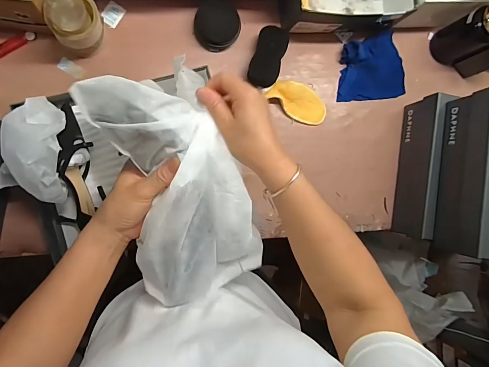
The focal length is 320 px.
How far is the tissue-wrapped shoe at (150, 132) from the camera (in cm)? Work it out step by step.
Opposite edges: (116, 75), (201, 297)
Actual span parallel to the image plane ≈ 25.7 cm
Span in the image = sqrt((201 - 116)^2 + (297 - 75)^2) = 238 px
Depth = focal length * actual span / span in the image = 320 * 25.7 / 238 = 34.6 cm
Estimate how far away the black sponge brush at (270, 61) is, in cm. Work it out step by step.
Opposite edges: (277, 27), (258, 87)
Actual span parallel to the image plane ≈ 13.0 cm
Span in the image = sqrt((277 - 258)^2 + (87 - 27)^2) = 63 px
Depth = focal length * actual span / span in the image = 320 * 13.0 / 63 = 66.0 cm
